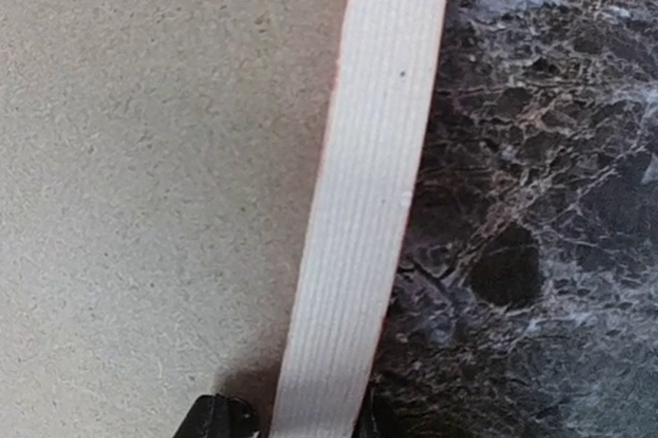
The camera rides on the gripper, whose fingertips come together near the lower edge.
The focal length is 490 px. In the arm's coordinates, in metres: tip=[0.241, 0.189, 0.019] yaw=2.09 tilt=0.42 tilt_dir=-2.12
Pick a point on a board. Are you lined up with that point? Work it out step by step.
Board: pixel (86, 109)
Spot straight below the gripper: (290, 416)
Error right in the image ≈ -0.045 m
Error up in the image ≈ 0.065 m
Image right, in the arm's axes = (cos(yaw), sin(yaw)) = (cos(2.09), sin(2.09)) = (-0.496, 0.868)
Image up, in the arm's axes = (-sin(yaw), cos(yaw)) = (-0.868, -0.496)
Move = error right * image right + error up * image up = -0.045 * (-0.496, 0.868) + 0.065 * (-0.868, -0.496) = (-0.034, -0.071) m
New position = tip + move = (0.241, 0.189) + (-0.034, -0.071) = (0.207, 0.118) m
Length of the move = sqrt((-0.034)^2 + (-0.071)^2) = 0.079 m
Lined up (within 0.02 m)? 0.079 >= 0.02, so no
